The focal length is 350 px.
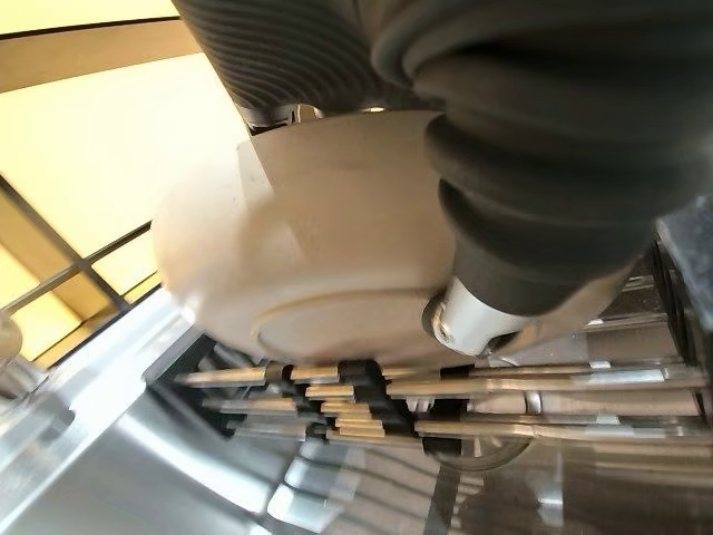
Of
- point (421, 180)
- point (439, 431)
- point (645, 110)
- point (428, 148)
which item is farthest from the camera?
point (439, 431)

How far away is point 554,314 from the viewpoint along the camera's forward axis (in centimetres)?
10.2

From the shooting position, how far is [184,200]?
4.21 inches

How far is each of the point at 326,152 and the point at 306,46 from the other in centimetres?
2.4

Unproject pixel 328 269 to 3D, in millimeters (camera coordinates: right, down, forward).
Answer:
(-10, -5, 98)

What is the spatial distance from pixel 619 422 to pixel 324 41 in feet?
0.456

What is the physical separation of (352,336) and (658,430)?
10.0cm

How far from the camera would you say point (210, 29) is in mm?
70

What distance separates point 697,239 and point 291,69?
0.341 feet

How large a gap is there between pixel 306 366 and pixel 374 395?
0.032 metres

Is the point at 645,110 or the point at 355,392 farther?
the point at 355,392

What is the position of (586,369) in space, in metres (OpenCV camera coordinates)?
(0.070, 0.026, 0.111)

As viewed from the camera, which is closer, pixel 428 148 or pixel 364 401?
pixel 428 148

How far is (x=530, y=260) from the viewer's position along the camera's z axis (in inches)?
2.40

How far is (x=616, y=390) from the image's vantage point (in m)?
0.112

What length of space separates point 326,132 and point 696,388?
121mm

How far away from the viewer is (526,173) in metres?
0.051

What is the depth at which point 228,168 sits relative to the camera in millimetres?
102

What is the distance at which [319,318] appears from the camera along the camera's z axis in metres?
0.117

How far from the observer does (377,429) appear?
0.161m

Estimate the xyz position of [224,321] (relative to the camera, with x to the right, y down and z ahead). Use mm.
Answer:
(-49, 12, 122)

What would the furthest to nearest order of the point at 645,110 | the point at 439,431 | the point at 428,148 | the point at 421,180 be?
1. the point at 439,431
2. the point at 421,180
3. the point at 428,148
4. the point at 645,110
